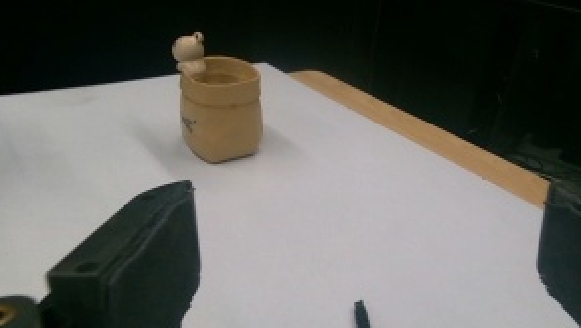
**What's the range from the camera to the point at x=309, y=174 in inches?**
15.8 in

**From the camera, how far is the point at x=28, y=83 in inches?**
37.6 in

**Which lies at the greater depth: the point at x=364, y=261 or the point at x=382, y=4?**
the point at x=382, y=4

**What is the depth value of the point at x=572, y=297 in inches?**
3.1 in

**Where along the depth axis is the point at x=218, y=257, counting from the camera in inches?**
11.7 in

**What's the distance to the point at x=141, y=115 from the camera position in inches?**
19.1 in

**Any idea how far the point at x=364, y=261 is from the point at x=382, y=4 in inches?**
53.6 in

